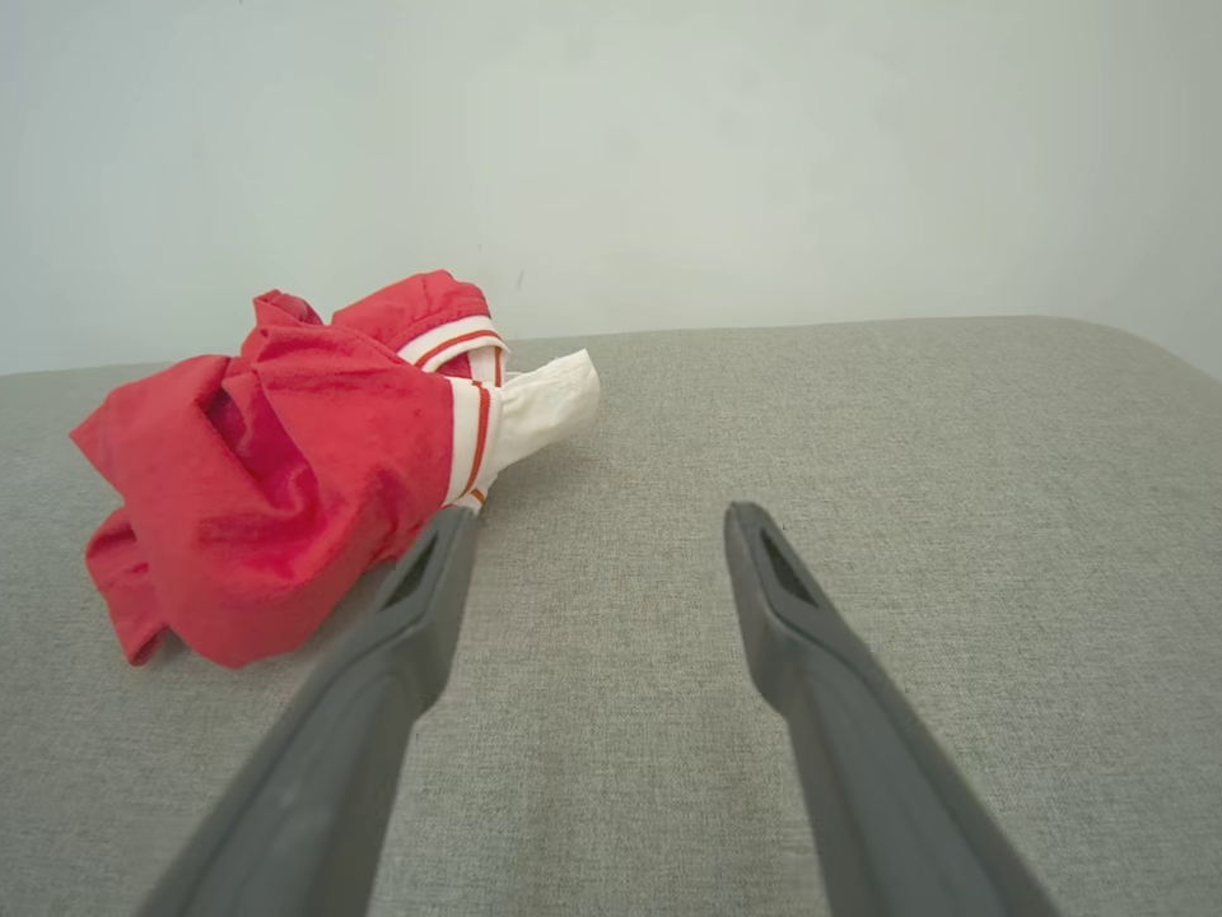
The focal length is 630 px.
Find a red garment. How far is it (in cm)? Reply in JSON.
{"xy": [283, 454], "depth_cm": 20.4}
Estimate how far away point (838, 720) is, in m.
0.072
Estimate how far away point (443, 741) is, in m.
0.194
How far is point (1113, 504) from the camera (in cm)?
25.8
